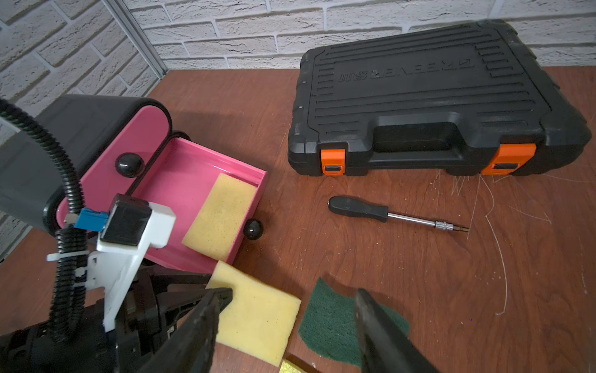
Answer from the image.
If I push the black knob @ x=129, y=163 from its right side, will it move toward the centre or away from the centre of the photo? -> Away from the centre.
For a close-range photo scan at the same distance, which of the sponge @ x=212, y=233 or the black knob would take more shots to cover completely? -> The sponge.
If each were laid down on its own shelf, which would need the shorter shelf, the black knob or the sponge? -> The black knob.
